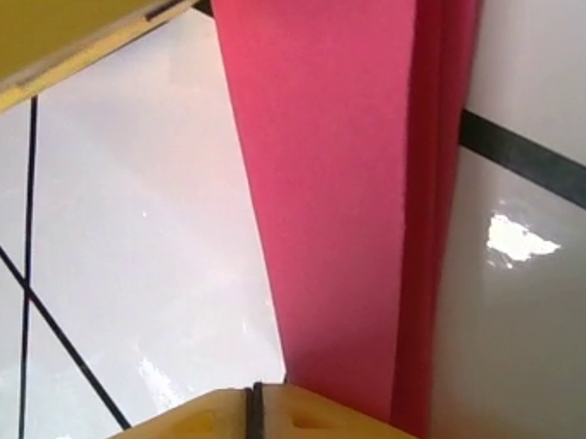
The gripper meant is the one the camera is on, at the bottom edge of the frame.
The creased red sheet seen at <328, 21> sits 2.2 in from the gripper's fingertips.
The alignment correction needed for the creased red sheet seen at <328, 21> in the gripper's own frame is 0.3 in to the right and 2.1 in up.
